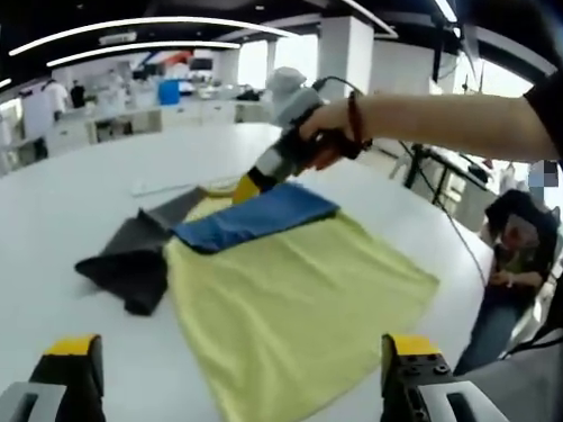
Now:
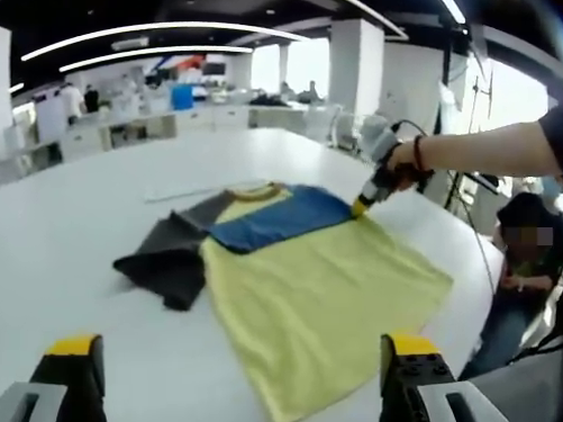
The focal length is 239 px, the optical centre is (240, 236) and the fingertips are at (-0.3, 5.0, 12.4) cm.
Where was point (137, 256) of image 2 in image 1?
[100, 257]
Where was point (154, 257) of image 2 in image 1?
[118, 258]
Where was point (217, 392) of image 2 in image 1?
[179, 405]
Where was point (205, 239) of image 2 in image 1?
[170, 239]
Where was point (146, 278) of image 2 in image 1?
[108, 281]
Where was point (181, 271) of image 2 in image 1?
[144, 274]
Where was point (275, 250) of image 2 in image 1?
[245, 250]
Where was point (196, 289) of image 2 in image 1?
[158, 293]
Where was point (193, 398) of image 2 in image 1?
[155, 412]
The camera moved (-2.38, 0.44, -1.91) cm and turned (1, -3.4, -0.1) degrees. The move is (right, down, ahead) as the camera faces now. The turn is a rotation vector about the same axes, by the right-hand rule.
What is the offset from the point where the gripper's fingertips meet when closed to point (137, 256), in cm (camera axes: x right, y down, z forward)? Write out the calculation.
Match in image 1: (100, 257)
Lens distortion: too large to triangulate
Estimated depth ≈ 29.0 cm
Right of the camera ≈ -13.3 cm
Down from the camera ≈ 2.6 cm
From the fingertips = (right, down, depth) - fingertips = (-13.3, 2.6, 29.0) - (-0.3, 5.0, 12.4) = (-13.0, -2.4, 16.6) cm
Between the fingers? no
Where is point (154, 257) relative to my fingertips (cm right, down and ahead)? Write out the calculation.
Match in image 1: (118, 258)
Lens distortion: too large to triangulate
Estimated depth ≈ 30.0 cm
Right of the camera ≈ -11.3 cm
Down from the camera ≈ 2.7 cm
From the fingertips = (right, down, depth) - fingertips = (-11.3, 2.7, 30.0) - (-0.3, 5.0, 12.4) = (-11.0, -2.3, 17.6) cm
Between the fingers? no
